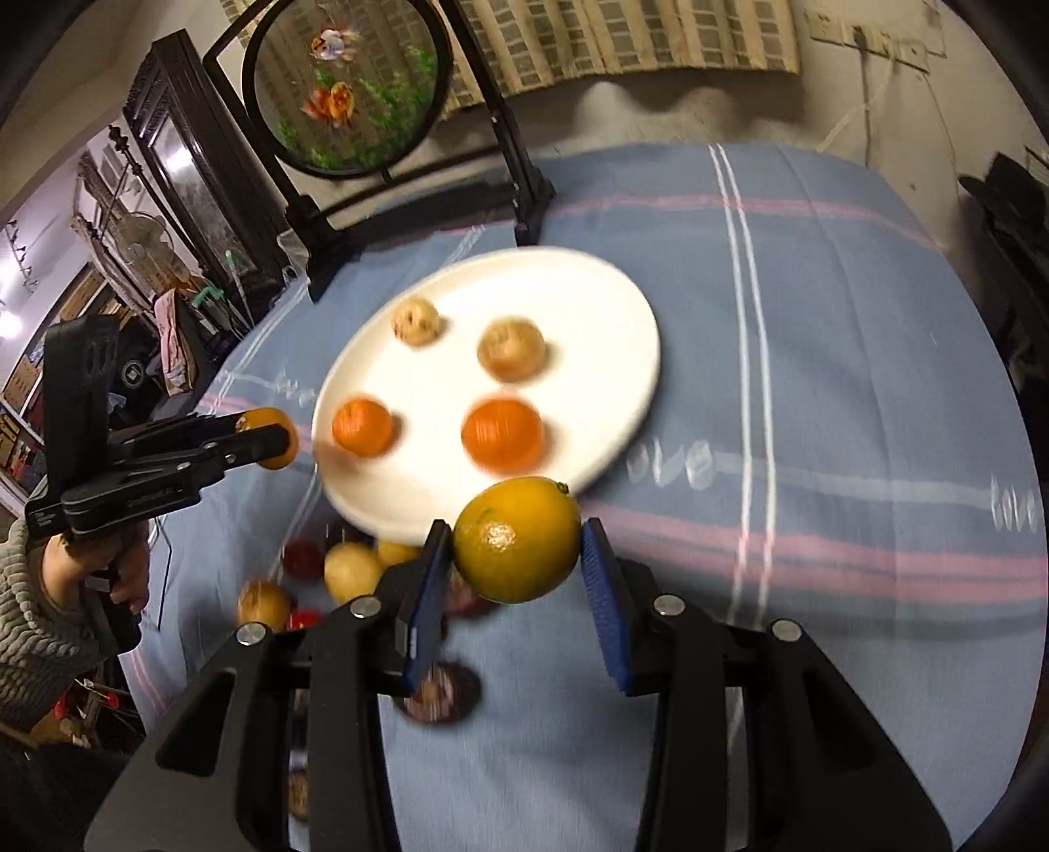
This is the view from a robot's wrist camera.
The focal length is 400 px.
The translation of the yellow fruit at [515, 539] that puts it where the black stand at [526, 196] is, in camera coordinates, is 8 mm right, 284 mm up and 288 mm forward.
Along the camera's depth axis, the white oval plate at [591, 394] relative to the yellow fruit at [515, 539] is farther.
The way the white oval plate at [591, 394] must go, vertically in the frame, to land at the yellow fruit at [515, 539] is down.
